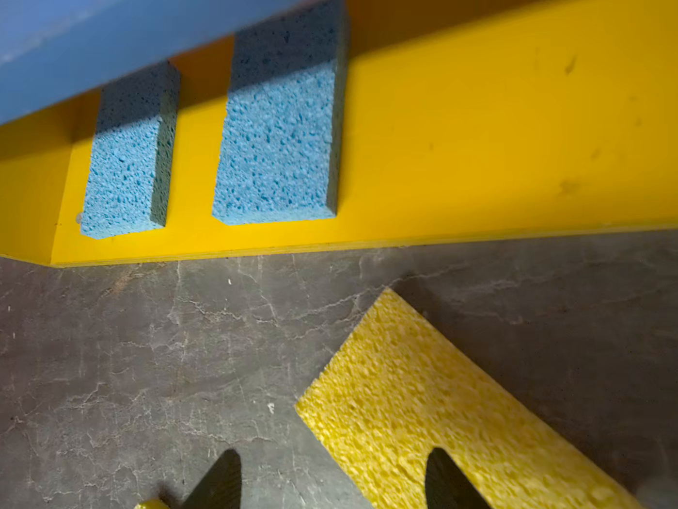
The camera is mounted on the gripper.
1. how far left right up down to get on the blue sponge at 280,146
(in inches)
left by 0.9 inches, then up by 2.7 inches
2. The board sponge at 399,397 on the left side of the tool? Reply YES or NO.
NO
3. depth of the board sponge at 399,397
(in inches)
5.8 inches
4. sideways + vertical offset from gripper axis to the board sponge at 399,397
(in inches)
right by 1.4 inches, then down by 0.9 inches
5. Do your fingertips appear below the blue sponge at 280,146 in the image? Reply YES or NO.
YES
